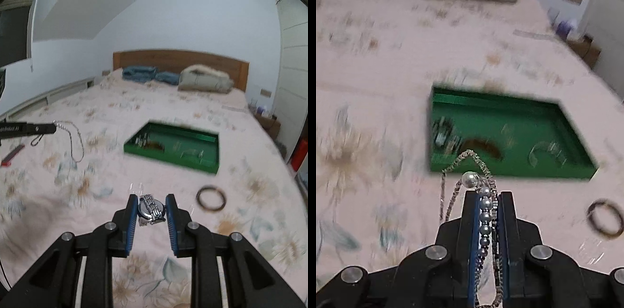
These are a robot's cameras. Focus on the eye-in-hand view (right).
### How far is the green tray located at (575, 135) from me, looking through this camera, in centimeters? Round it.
54

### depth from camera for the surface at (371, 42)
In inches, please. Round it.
27

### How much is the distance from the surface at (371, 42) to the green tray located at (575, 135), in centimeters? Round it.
59

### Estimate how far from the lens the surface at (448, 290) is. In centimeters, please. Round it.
7

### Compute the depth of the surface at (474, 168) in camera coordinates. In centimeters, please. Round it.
41

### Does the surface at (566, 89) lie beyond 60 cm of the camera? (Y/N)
Y

